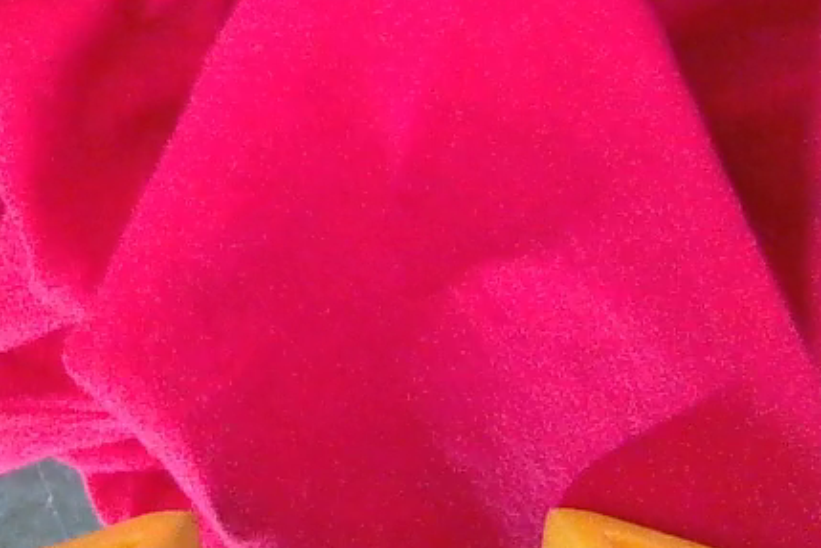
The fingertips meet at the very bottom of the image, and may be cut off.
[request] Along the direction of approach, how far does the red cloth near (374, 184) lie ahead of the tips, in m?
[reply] 0.020 m
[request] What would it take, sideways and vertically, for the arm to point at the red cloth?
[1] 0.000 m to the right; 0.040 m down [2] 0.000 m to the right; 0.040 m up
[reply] [2] 0.000 m to the right; 0.040 m up
